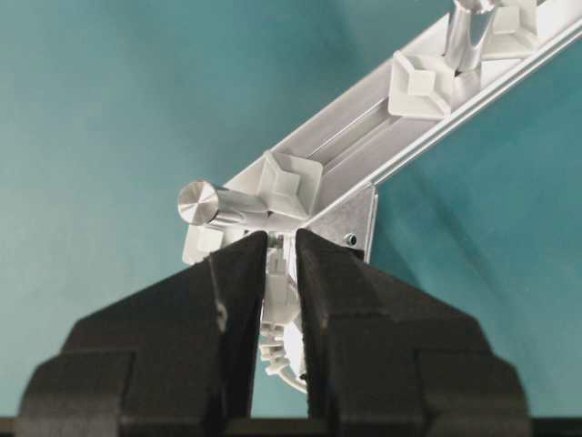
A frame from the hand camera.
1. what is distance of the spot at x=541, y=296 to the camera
20.7 centimetres.
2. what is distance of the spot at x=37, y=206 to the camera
25.2 centimetres.
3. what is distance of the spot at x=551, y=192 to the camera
20.8 centimetres.
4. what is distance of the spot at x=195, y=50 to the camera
24.1 centimetres.
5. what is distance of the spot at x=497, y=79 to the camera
18.5 centimetres.
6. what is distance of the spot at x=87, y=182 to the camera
24.8 centimetres.
